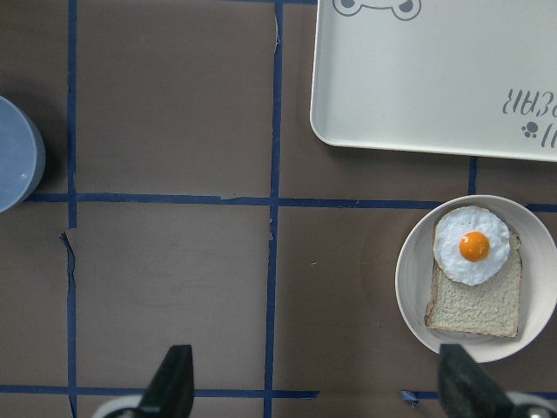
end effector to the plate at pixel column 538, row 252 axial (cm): 31.7
